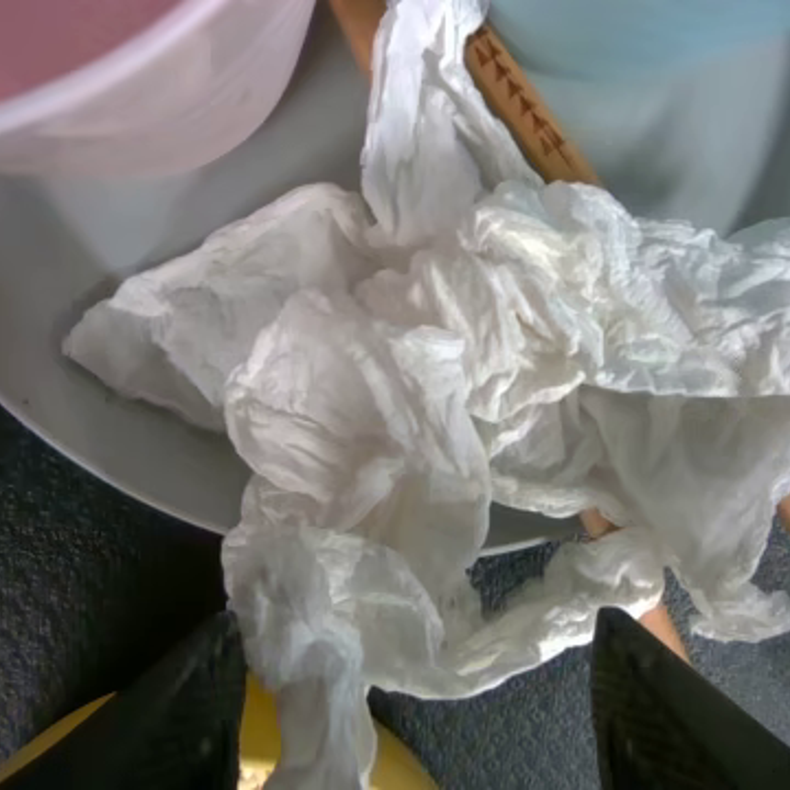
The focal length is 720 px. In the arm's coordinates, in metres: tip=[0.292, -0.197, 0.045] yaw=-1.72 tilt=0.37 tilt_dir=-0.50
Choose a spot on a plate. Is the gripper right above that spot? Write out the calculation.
Plate: at (784, 130)
Where the gripper would land: (413, 639)
Offset right in the picture ~ 0.080 m
Offset up in the picture ~ 0.082 m
Picture right, in the arm's axes = (cos(yaw), sin(yaw)) = (cos(-1.72), sin(-1.72)) = (-0.149, -0.989)
Picture up, in the arm's axes = (-sin(yaw), cos(yaw)) = (0.989, -0.149)
Move = offset right * picture right + offset up * picture up = 0.080 * (-0.149, -0.989) + 0.082 * (0.989, -0.149) = (0.069, -0.091) m
Target = tip + move = (0.292, -0.197) + (0.069, -0.091) = (0.361, -0.288) m
Distance to move = sqrt(0.069**2 + (-0.091)**2) = 0.114 m
Lined up (within 0.02 m)? 0.114 >= 0.02, so no
